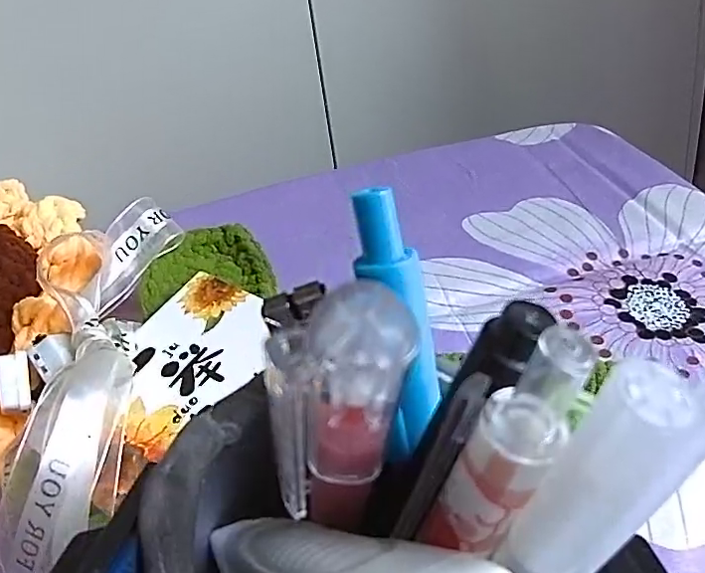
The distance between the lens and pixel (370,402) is 70 mm.
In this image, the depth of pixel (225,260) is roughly 315 mm.
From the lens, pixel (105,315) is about 252 mm away.
